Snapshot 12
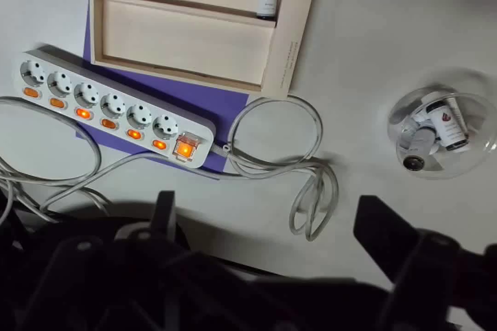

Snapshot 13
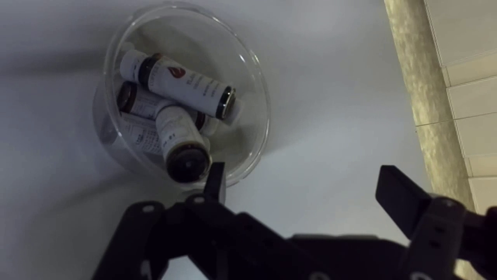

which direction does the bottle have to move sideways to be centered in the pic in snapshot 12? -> left
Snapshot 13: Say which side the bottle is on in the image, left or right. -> left
